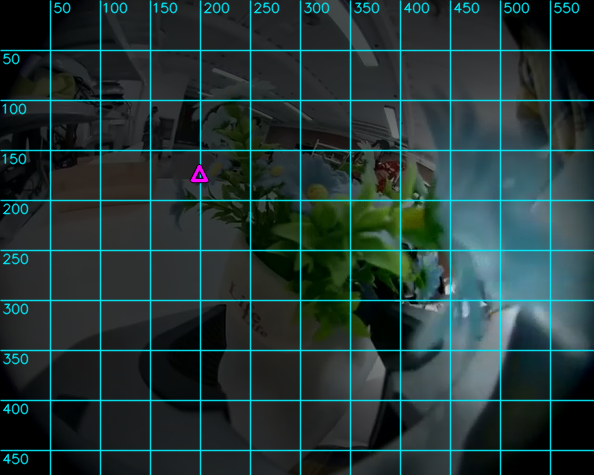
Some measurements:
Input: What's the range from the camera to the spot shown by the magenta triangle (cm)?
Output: 82.6 cm
